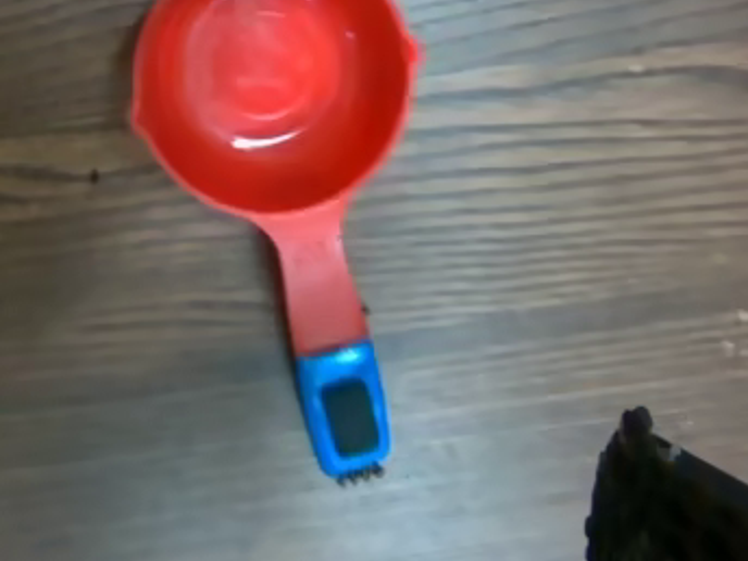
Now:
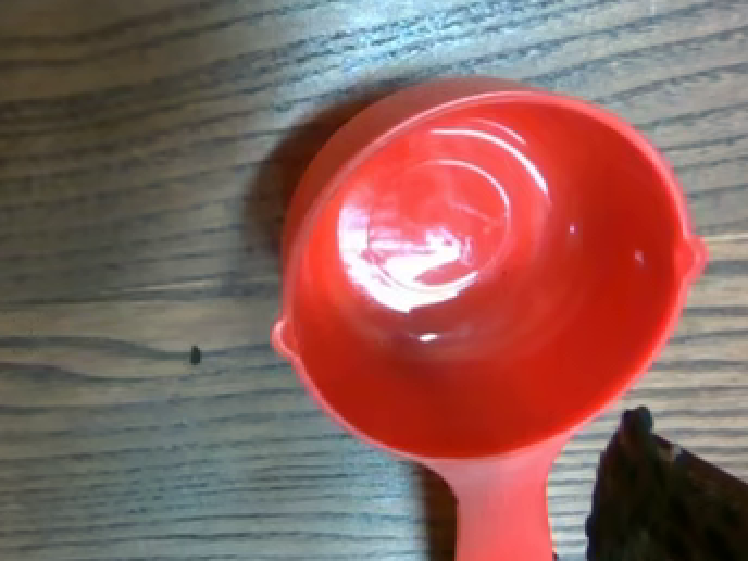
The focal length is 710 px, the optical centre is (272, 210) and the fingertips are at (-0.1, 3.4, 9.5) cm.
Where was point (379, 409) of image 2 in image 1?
[217, 180]
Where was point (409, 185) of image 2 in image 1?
[239, 30]
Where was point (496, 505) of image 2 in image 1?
[307, 253]
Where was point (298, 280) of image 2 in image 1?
[150, 84]
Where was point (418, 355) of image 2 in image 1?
[252, 154]
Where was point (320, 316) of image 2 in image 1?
[172, 119]
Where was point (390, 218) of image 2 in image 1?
[227, 56]
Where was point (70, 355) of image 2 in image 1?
out of view
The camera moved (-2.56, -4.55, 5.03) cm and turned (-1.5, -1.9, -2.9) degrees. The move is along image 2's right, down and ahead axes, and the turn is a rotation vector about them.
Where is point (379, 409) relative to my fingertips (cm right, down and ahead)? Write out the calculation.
Same point in image 1: (217, 180)
Lens distortion: small
With the camera's turn undone = (217, 180) rotated by (1.5, 1.9, 2.9) degrees = (243, 159)
Disparity in y = 159 - 409 = -250 px
Pixels from centre = 159 - 210 = -51 px
Depth = (focal length * move down - pixels from centre * move ahead) / disparity = (710 * (-4.55) - (-51) * 5.03) / (-250) = (-3230.5 - (-256.53)) / (-250) = -2973.97 / (-250) = 11.9 cm
Right of the camera = (x - centre x) * depth / focal length = (379 - 272) * 11.9 / 710 = 1.8 cm
Down from the camera = (y - centre y) * depth / focal length = (409 - 210) * 11.9 / 710 = 3.3 cm
Offset = (right, down, depth) - fingertips = (1.8, 3.3, 11.9) - (-0.1, 3.4, 9.5) = (1.9, -0.1, 2.4) cm
If I closed now, would that point be between the fingertips? no
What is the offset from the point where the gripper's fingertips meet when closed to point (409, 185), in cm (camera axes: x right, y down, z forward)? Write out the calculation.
Same point in image 1: (239, 30)
Lens distortion: small
With the camera's turn undone = (239, 30) rotated by (1.5, 1.9, 2.9) degrees = (272, 9)
Disparity in y = 9 - 185 = -176 px
Pixels from centre = 9 - 210 = -201 px
Depth = (focal length * move down - pixels from centre * move ahead) / disparity = (710 * (-4.55) - (-201) * 5.03) / (-176) = (-3230.5 - (-1011.03)) / (-176) = -2219.47 / (-176) = 12.6 cm
Right of the camera = (x - centre x) * depth / focal length = (409 - 272) * 12.6 / 710 = 2.4 cm
Down from the camera = (y - centre y) * depth / focal length = (185 - 210) * 12.6 / 710 = -0.4 cm
Offset = (right, down, depth) - fingertips = (2.4, -0.4, 12.6) - (-0.1, 3.4, 9.5) = (2.5, -3.8, 3.1) cm
If I closed now, would that point be between the fingertips? no
